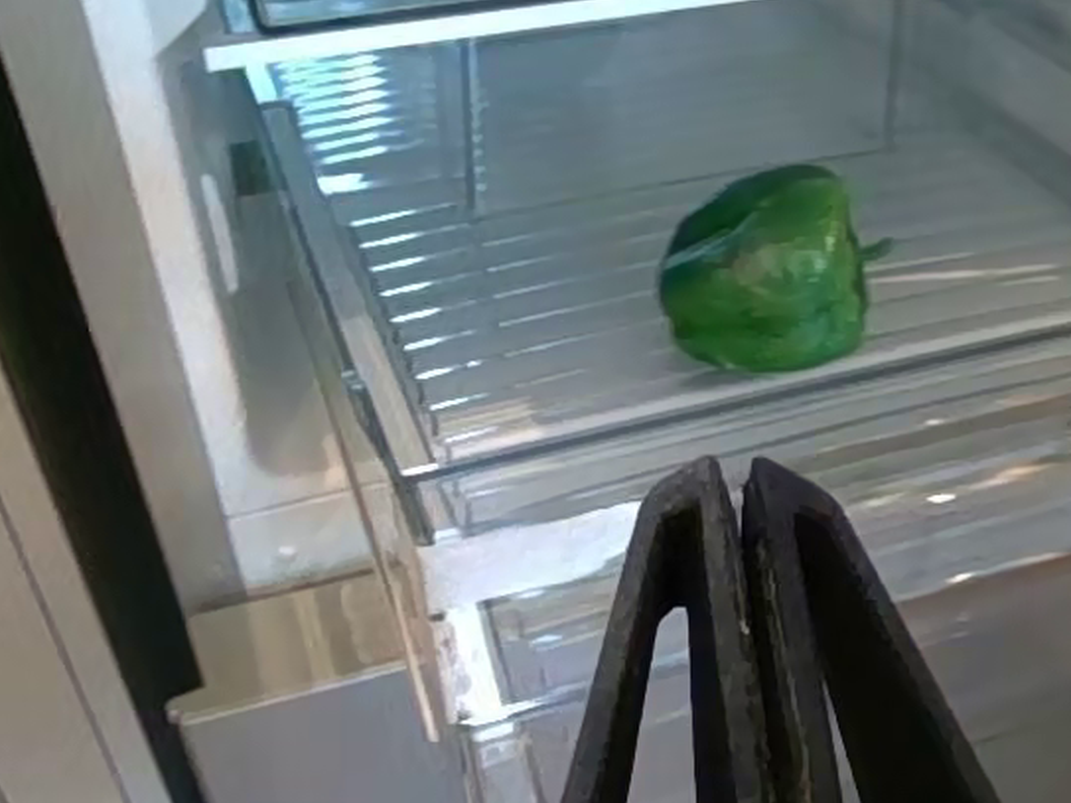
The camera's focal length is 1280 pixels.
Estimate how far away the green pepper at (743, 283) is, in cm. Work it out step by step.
Real size ≈ 8.3 cm
Endpoints: (665, 310), (860, 245)
Size in the image = √((860 - 665)² + (310 - 245)²) = 206 px
Depth = focal length · real size / size in the image = 1280 · 8.3 / 206 = 51.6 cm
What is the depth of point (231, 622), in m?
0.51
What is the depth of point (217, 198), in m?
0.45
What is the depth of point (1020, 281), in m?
0.58
